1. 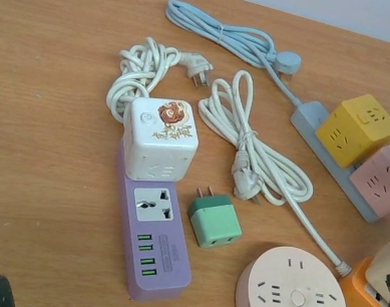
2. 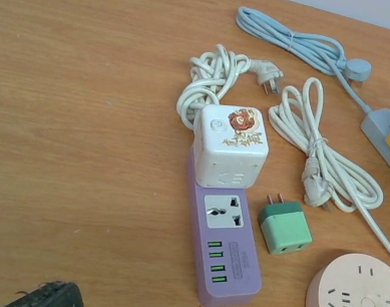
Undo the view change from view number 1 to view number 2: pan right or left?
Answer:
Right.
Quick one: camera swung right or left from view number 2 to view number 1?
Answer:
Right.
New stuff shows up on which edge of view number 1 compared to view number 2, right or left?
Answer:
Right.
